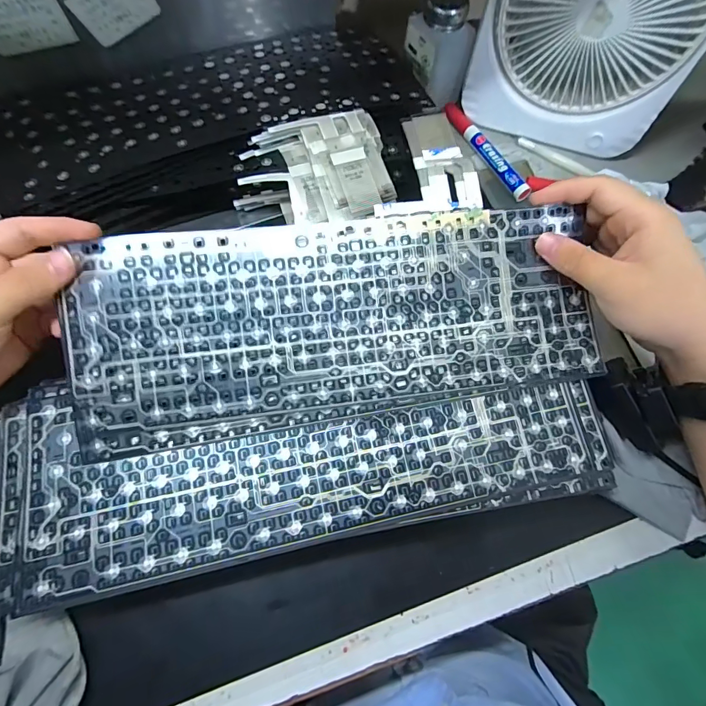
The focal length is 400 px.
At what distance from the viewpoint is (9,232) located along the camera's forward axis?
0.251 meters

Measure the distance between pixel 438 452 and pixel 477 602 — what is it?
0.116 metres

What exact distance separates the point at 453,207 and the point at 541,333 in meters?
0.106

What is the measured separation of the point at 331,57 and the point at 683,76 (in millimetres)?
317

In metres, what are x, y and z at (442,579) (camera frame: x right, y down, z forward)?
(0.064, 0.160, 0.281)

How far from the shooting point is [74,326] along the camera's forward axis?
25.7 centimetres

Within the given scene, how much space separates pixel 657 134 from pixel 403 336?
0.465 m

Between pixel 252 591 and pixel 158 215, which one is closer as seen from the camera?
pixel 252 591

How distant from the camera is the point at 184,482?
0.254 metres

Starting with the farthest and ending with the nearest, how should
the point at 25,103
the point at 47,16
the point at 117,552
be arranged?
the point at 25,103, the point at 47,16, the point at 117,552

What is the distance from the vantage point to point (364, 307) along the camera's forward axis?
27.0 cm

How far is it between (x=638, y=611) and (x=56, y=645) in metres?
1.391

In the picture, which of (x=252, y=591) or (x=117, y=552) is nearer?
(x=117, y=552)

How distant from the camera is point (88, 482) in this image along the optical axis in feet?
0.830

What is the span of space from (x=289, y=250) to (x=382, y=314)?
0.074 metres

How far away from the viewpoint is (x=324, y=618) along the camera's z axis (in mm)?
270

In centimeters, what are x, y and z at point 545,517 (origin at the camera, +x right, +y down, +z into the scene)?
(14.3, 12.2, 29.3)

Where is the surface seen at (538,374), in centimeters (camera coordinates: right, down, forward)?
(12.7, 1.5, 27.0)

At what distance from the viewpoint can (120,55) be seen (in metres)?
0.391

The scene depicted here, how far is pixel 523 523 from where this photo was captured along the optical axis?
290 mm

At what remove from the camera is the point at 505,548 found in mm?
285

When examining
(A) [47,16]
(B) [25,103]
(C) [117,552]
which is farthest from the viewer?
(B) [25,103]

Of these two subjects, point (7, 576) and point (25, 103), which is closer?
point (7, 576)
